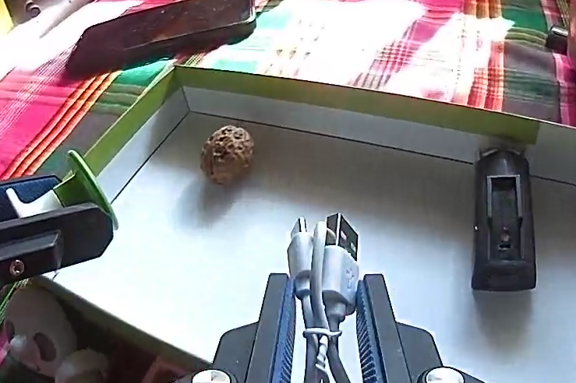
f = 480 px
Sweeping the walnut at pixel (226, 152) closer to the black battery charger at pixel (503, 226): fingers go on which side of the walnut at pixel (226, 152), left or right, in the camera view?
left
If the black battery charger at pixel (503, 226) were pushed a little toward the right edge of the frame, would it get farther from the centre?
yes
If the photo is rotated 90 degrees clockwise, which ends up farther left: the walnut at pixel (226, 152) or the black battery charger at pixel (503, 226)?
the black battery charger
